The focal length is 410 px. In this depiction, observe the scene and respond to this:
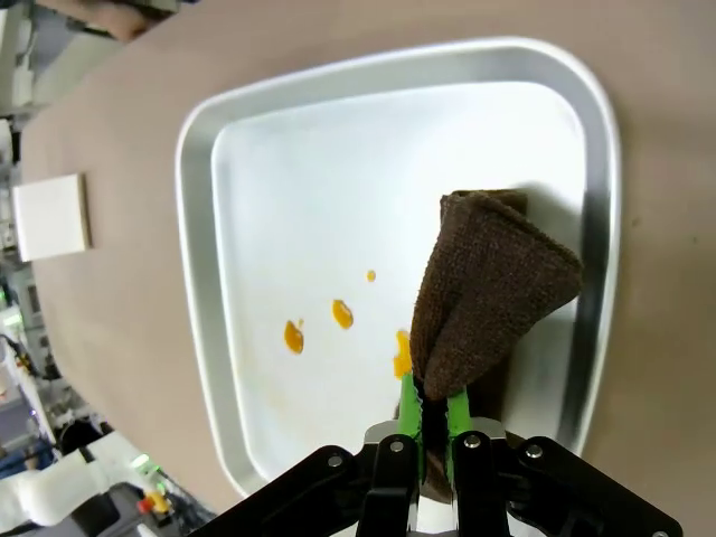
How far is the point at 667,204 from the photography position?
0.148m

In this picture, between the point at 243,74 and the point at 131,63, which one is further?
the point at 131,63

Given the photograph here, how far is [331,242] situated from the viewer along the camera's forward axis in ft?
0.848

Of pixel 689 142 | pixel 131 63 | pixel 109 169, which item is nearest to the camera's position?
pixel 689 142

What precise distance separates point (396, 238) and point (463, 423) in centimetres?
13.9

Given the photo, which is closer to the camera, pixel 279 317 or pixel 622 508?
pixel 622 508

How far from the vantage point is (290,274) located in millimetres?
284

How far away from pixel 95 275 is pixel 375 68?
0.490 m

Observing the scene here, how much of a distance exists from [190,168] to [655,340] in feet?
1.081

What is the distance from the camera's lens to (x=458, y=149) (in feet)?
0.658

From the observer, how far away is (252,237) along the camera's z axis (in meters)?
0.298

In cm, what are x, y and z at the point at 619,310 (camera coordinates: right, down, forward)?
(13.2, 1.5, 17.2)

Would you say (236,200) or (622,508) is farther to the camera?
(236,200)

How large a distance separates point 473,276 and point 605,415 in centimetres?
14.3

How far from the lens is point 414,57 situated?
0.179m

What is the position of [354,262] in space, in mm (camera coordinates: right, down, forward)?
(1, -12, 253)

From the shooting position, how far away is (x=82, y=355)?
0.625 metres

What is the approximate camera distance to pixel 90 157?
1.448ft

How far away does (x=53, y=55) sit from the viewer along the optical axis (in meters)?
2.404

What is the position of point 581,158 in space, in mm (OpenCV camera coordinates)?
(109, -58, 167)

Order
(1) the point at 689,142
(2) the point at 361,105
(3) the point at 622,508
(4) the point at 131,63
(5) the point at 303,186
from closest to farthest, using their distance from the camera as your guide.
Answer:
(3) the point at 622,508
(1) the point at 689,142
(2) the point at 361,105
(5) the point at 303,186
(4) the point at 131,63

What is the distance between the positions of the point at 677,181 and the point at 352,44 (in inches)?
7.64

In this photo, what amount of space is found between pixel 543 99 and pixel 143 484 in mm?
1029
